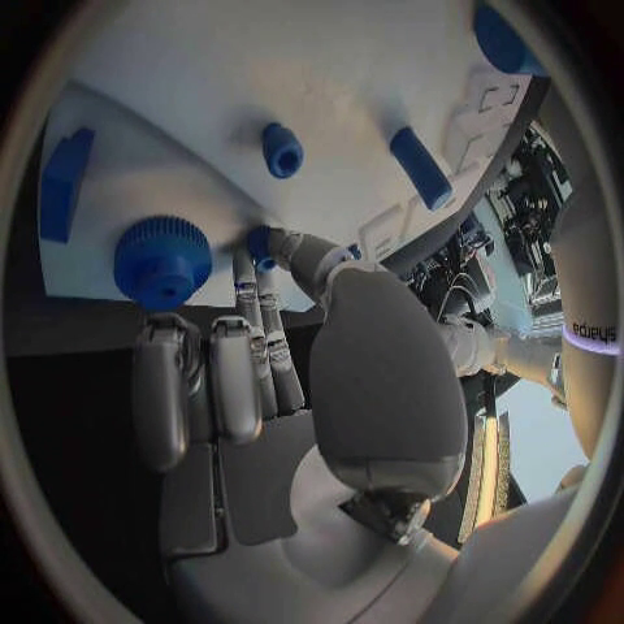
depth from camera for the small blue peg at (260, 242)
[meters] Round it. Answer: It's roughly 0.11 meters from the lens.
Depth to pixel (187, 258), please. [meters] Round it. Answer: It's about 0.08 meters away.
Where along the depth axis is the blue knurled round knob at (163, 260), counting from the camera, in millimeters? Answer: Approximately 71 millimeters.
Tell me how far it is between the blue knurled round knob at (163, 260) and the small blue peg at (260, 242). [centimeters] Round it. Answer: I get 6 centimeters.
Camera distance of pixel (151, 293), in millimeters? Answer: Its depth is about 76 millimeters.
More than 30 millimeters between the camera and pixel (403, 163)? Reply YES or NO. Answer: YES.
